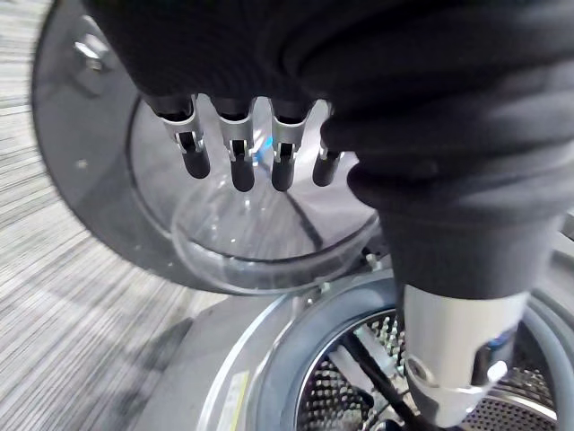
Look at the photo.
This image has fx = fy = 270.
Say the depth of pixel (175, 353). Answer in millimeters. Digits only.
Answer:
515
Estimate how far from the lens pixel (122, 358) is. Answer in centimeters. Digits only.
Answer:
44.9
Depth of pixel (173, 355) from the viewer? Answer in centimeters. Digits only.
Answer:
51.8
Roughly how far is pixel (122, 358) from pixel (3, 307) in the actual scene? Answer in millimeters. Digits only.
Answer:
178
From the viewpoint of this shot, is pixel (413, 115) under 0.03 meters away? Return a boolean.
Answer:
false
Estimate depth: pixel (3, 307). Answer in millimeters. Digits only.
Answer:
361
